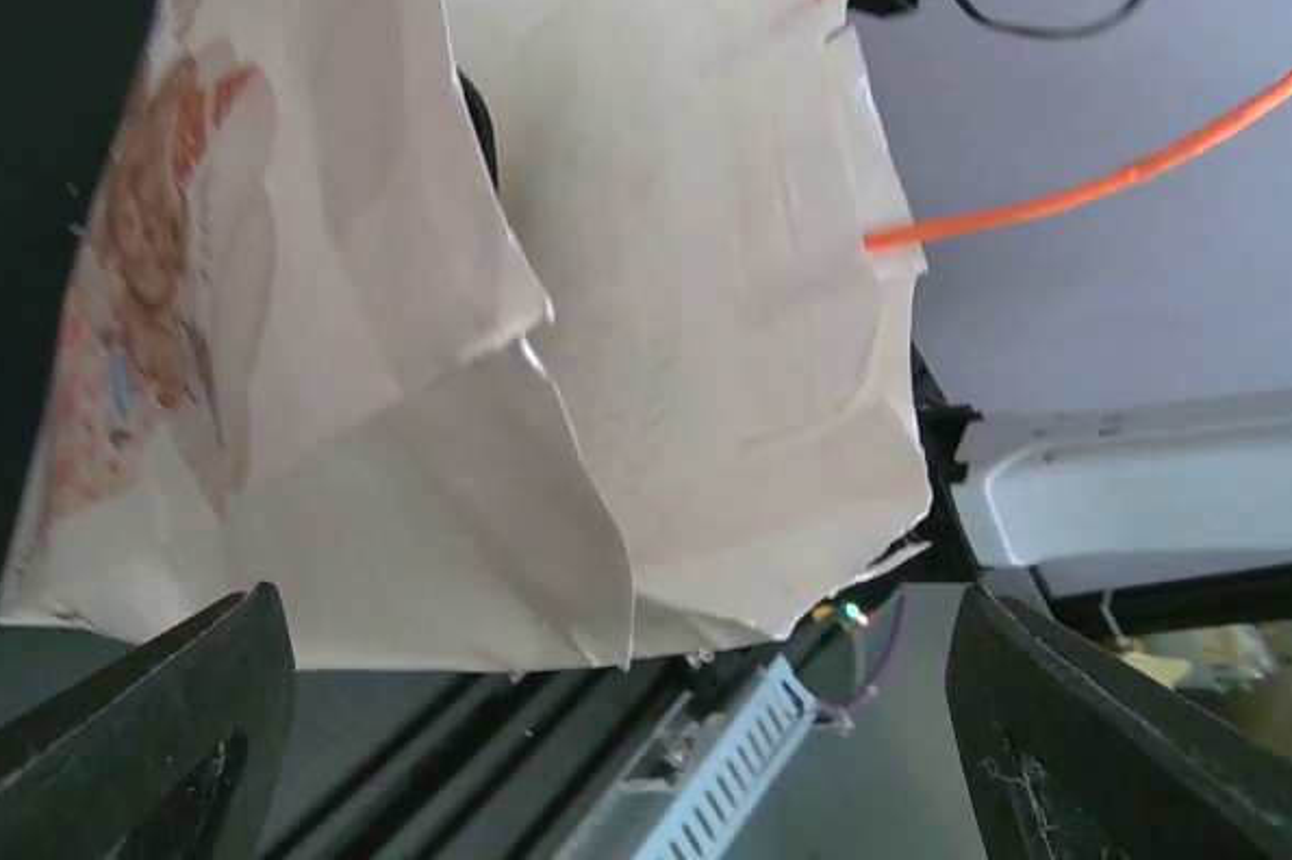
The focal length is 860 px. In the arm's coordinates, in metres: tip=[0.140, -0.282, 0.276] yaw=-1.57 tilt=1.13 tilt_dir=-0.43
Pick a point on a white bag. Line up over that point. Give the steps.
White bag: at (315, 398)
Where the gripper would land: (70, 747)
Error right in the picture: about -0.018 m, ignoring height (the point only appears right of the landing spot because of the viewpoint)
Error up in the picture: about 0.046 m
Picture right, in the arm's axes = (cos(yaw), sin(yaw)) = (cos(-1.57), sin(-1.57)) = (0.001, -1.000)
Picture up, in the arm's axes = (-sin(yaw), cos(yaw)) = (1.000, 0.001)
Move = error right * picture right + error up * picture up = -0.018 * (0.001, -1.000) + 0.046 * (1.000, 0.001) = (0.046, 0.018) m
New position = tip + move = (0.140, -0.282) + (0.046, 0.018) = (0.186, -0.264) m
Distance to move = sqrt(0.046^2 + 0.018^2) = 0.049 m
Lined up to begin with (within 0.02 m)? 0.049 >= 0.02, so no
